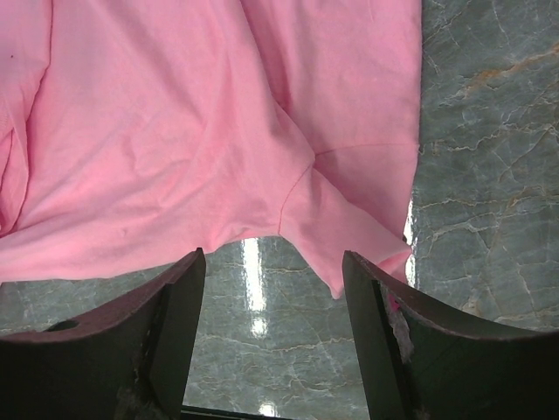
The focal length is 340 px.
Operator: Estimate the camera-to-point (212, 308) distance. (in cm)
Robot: 30.8 centimetres
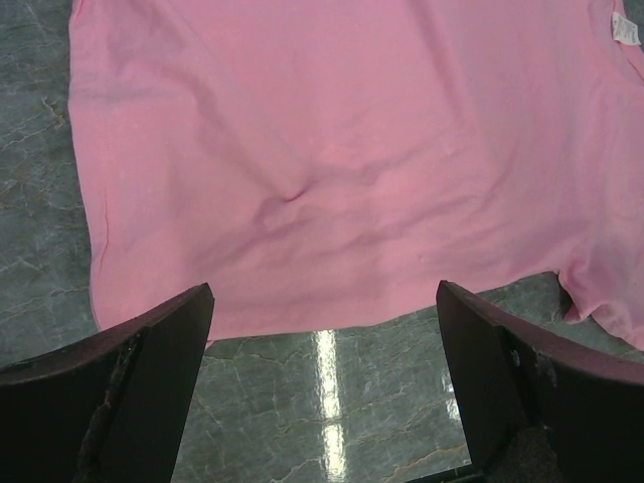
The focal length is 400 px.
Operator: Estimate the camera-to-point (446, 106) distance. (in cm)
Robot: 36.9 centimetres
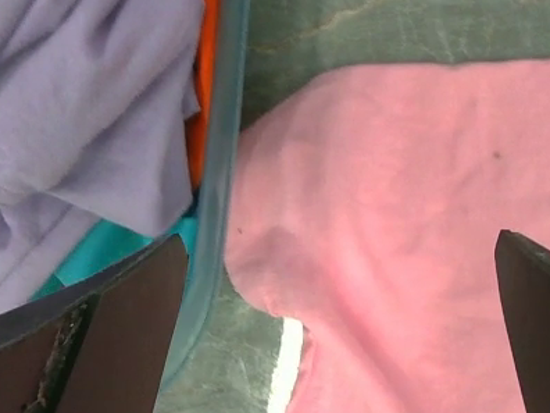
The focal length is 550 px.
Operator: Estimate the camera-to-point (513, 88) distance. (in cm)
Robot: 24.4 centimetres
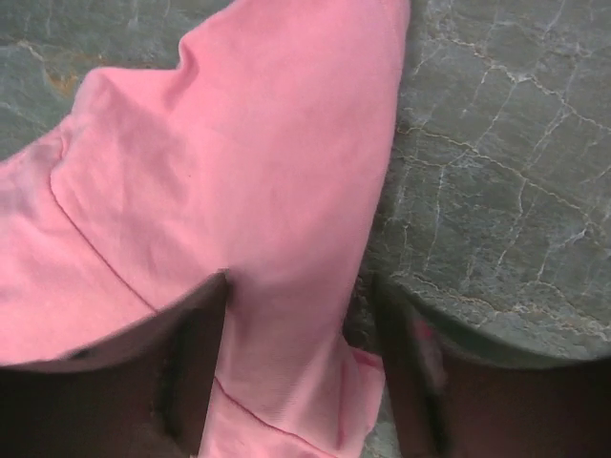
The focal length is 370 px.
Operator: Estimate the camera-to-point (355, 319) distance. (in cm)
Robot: 15.8 centimetres
